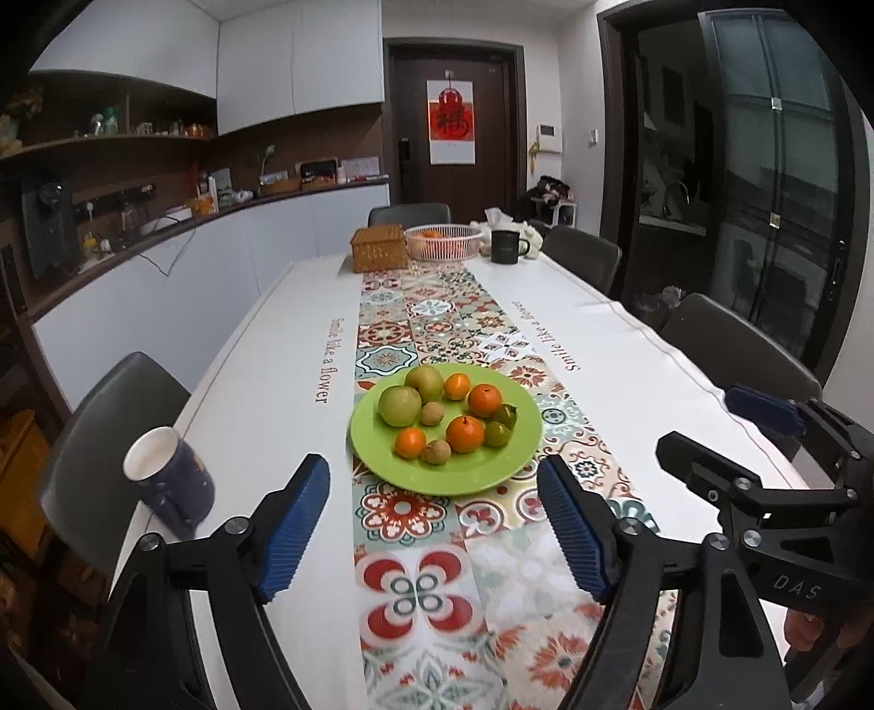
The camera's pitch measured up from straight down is 58 degrees.
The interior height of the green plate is 0.016 metres.
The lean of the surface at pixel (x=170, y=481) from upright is 7 degrees.
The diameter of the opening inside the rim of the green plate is 0.193 metres.
